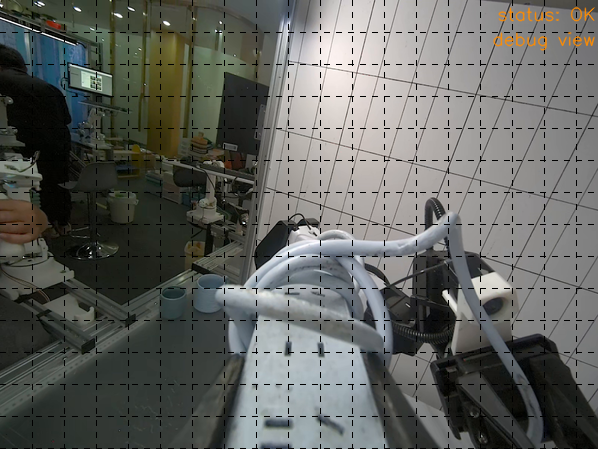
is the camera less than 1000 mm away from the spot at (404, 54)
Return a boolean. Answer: True
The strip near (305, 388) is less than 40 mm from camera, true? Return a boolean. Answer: False
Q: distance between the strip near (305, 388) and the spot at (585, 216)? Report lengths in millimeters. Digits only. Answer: 799
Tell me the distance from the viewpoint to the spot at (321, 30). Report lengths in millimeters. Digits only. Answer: 644
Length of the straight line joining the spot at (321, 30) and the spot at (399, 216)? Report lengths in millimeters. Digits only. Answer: 494
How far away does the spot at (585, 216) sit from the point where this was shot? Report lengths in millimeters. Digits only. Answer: 547
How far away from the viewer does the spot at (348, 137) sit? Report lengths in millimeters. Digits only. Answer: 680
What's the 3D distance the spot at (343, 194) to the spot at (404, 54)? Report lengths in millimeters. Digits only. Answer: 348
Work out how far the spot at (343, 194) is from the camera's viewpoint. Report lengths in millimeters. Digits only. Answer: 719
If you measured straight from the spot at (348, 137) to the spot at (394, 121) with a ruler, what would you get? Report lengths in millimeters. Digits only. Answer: 121
